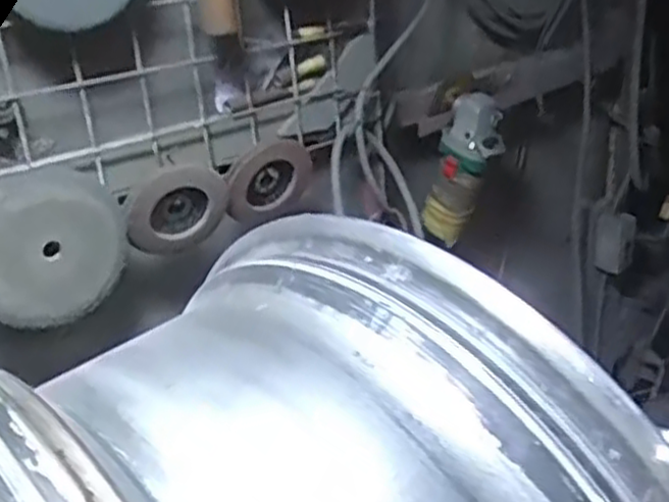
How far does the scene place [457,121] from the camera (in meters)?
0.878

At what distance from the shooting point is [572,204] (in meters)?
1.123

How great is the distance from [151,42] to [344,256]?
1.068 ft

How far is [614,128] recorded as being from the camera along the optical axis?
1163 mm

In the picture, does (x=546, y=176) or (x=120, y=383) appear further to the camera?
(x=546, y=176)

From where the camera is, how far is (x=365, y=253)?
400 mm

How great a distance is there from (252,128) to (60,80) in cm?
18.0

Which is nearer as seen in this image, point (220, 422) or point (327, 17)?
point (220, 422)

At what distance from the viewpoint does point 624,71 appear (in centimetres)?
108.6

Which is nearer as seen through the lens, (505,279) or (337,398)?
(337,398)

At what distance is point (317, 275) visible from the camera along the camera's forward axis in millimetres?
399

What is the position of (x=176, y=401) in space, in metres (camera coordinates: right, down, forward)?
(-0.070, 0.066, 0.335)

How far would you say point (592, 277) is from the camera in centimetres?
122.6

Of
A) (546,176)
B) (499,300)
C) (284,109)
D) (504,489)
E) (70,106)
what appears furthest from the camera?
(546,176)

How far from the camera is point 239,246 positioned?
0.505 meters

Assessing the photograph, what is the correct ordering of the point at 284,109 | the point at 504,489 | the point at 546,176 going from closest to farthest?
the point at 504,489 → the point at 284,109 → the point at 546,176

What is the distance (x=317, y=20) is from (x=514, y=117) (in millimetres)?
376

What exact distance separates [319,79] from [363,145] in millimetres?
84

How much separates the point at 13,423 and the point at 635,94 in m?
1.073

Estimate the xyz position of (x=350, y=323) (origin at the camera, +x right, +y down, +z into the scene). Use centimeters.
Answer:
(0.8, 3.5, 36.6)

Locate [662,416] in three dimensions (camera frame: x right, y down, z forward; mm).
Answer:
(586, 296, 1328)

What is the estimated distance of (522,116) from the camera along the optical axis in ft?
3.261

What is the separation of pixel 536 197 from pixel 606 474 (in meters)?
0.843
